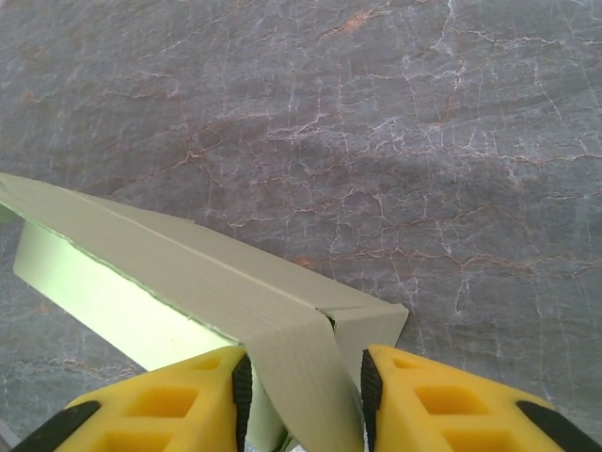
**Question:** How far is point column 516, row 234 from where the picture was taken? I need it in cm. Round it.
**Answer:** 18 cm

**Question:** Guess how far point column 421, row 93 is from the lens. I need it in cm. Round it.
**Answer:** 22 cm

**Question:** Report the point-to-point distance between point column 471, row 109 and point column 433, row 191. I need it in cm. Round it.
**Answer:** 5 cm

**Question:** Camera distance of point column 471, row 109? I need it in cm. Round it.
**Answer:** 20 cm

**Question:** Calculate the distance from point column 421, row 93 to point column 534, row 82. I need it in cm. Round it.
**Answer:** 6 cm

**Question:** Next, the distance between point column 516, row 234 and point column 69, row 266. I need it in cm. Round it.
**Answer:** 20 cm

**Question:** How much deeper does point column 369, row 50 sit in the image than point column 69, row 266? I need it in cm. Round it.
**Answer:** 10 cm

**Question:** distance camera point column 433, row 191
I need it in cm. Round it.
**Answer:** 20 cm

